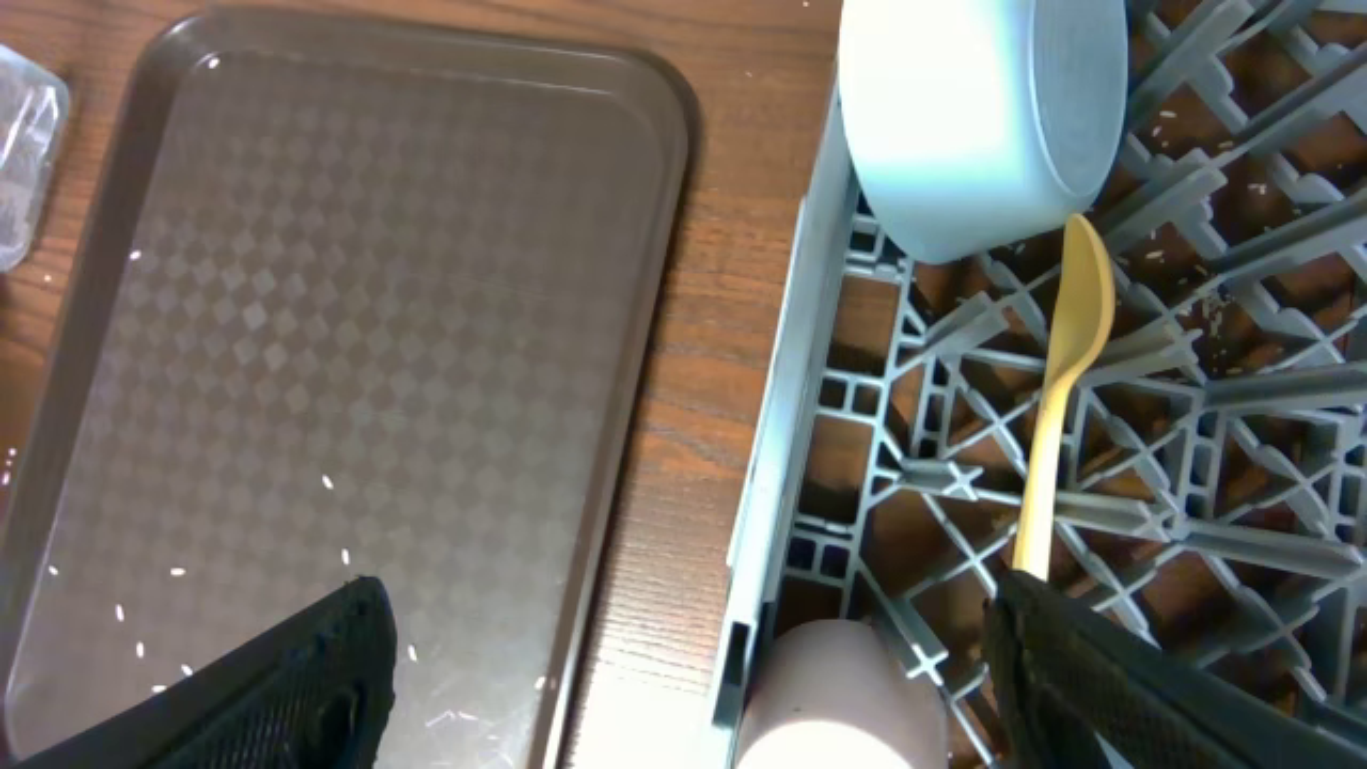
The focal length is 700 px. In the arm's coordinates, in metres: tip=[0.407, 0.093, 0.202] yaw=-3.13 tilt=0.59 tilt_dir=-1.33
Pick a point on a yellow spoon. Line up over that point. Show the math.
Yellow spoon: pixel (1083, 308)
Where the gripper would land: (735, 556)
Offset right in the image ≈ 0.109 m
Offset up in the image ≈ 0.076 m
Image right, in the arm's axes = (cos(yaw), sin(yaw)) = (cos(-3.13), sin(-3.13)) = (-1.000, -0.012)
Image up, in the arm's axes = (-sin(yaw), cos(yaw)) = (0.012, -1.000)
Move = offset right × image right + offset up × image up = 0.109 × (-1.000, -0.012) + 0.076 × (0.012, -1.000) = (-0.108, -0.077) m
New position = tip + move = (0.407, 0.093) + (-0.108, -0.077) = (0.299, 0.016) m
Length of the move = √((-0.108)² + (-0.077)²) = 0.133 m
Lined up before moving (within 0.02 m)? 0.133 ≥ 0.02, so no
